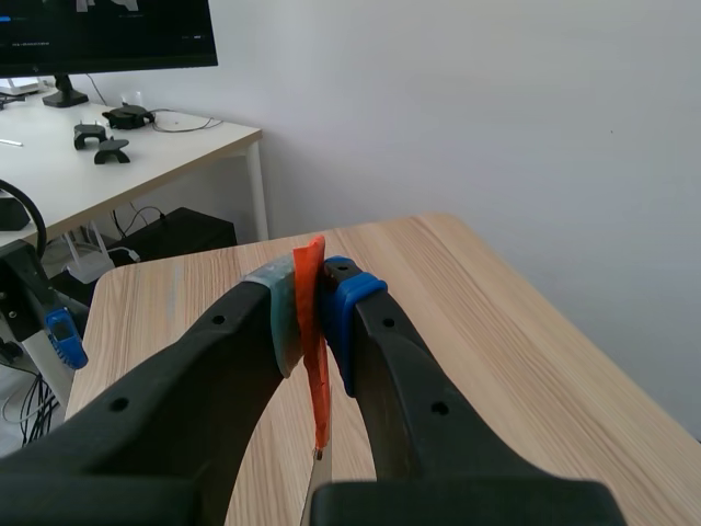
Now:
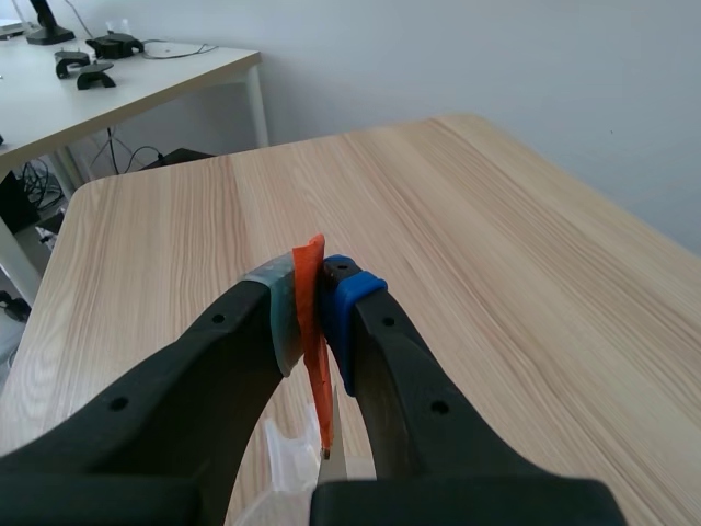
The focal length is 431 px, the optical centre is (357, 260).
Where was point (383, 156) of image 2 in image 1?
[370, 255]
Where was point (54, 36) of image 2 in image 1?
[69, 100]
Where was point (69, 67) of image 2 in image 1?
[86, 139]
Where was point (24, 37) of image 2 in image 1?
[40, 98]
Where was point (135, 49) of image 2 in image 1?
[146, 119]
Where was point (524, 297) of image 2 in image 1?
[480, 404]
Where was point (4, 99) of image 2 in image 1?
[27, 171]
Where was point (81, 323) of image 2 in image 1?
hidden
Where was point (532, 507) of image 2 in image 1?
on the gripper
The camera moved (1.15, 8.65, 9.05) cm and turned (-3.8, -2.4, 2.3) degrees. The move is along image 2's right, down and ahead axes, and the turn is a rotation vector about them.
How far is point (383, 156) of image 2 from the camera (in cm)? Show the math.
In image 1: (370, 255)
Lens distortion: small
Without the rotation = (370, 255) rotated by (3.8, 2.4, -2.3) degrees = (387, 225)
Disparity in y = 225 - 156 = 69 px
Pixels from centre = 225 - 260 = -35 px
Depth = (focal length * move down - pixels from centre * move ahead) / disparity = (431 * 8.65 - (-35) * 9.05) / 69 = (3728.15 - (-316.75)) / 69 = 4044.9 / 69 = 58.6 cm
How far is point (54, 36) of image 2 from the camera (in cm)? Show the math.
In image 1: (69, 100)
Lens distortion: small
Without the rotation = (69, 100) rotated by (3.8, 2.4, -2.3) degrees = (81, 83)
Disparity in y = 83 - 36 = 47 px
Pixels from centre = 83 - 260 = -177 px
Depth = (focal length * move down - pixels from centre * move ahead) / disparity = (431 * 8.65 - (-177) * 9.05) / 47 = (3728.15 - (-1601.85)) / 47 = 5330 / 47 = 113.4 cm
